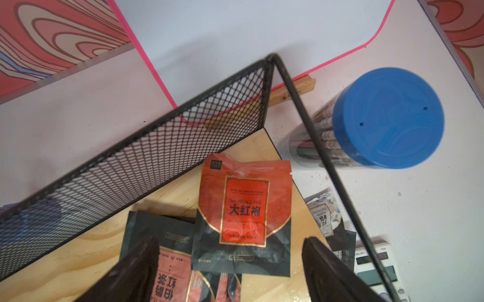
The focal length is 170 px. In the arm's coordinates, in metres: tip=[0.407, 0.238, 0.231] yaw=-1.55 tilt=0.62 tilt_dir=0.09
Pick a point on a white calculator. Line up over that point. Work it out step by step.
White calculator: at (365, 271)
Spot straight below the gripper: (238, 226)
Offset right in the picture ≈ 0.204 m
Offset up in the picture ≈ -0.101 m
Picture right, in the arm's axes = (cos(yaw), sin(yaw)) = (cos(-1.55), sin(-1.55)) = (0.021, -1.000)
Picture up, in the arm's axes = (-sin(yaw), cos(yaw)) = (1.000, 0.021)
Move = offset right × picture right + offset up × picture up = 0.204 × (0.021, -1.000) + (-0.101) × (1.000, 0.021) = (-0.097, -0.206) m
Goal = tip + move = (0.407, 0.238) + (-0.097, -0.206) = (0.310, 0.032) m
Distance to move = √((-0.097)² + (-0.206)²) = 0.228 m
Lined up already (within 0.02 m)? 0.228 ≥ 0.02, so no
